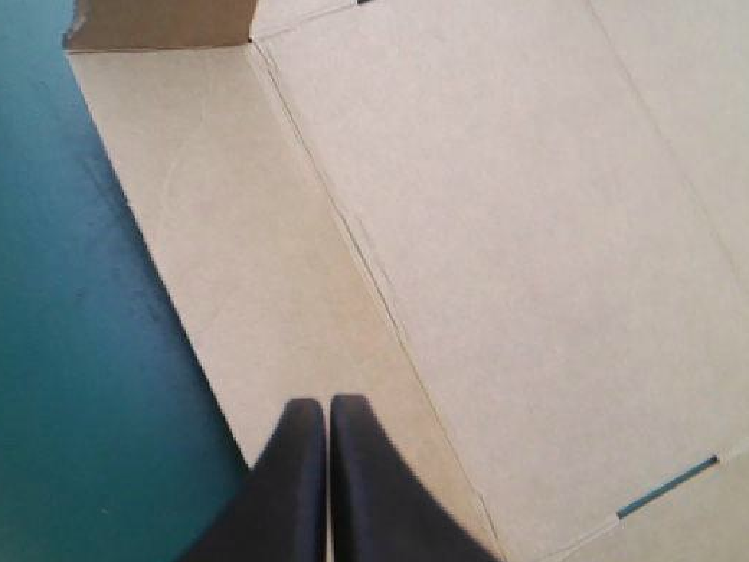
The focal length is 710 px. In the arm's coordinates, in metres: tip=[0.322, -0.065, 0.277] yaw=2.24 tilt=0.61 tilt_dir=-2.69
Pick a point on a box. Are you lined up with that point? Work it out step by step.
Box: pixel (514, 241)
Spot straight below the gripper: (257, 440)
Error right in the picture ≈ 0.128 m
Error up in the picture ≈ 0.093 m
Picture right, in the arm's axes = (cos(yaw), sin(yaw)) = (cos(2.24), sin(2.24)) = (-0.620, 0.784)
Picture up, in the arm's axes = (-sin(yaw), cos(yaw)) = (-0.784, -0.620)
Move = error right · picture right + error up · picture up = 0.128 · (-0.620, 0.784) + 0.093 · (-0.784, -0.620) = (-0.152, 0.043) m
Goal = tip + move = (0.322, -0.065) + (-0.152, 0.043) = (0.170, -0.022) m
Length of the move = √((-0.152)² + 0.043²) = 0.158 m
Lined up (within 0.02 m)? 0.158 ≥ 0.02, so no
